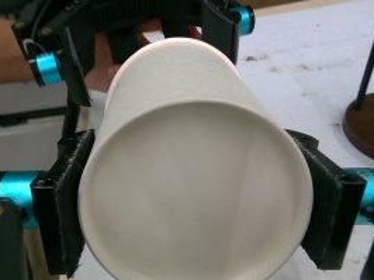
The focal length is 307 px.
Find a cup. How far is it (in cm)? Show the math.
Location: (193, 204)
Endpoints: (93, 252), (267, 112)
Size in the image = √((267 - 93)² + (252 - 112)²) = 223 px
Real size ≈ 5.8 cm
Depth = focal length · real size / size in the image = 307 · 5.8 / 223 = 8.0 cm
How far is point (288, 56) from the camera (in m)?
0.41
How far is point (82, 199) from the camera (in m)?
0.08
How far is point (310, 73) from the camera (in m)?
0.38
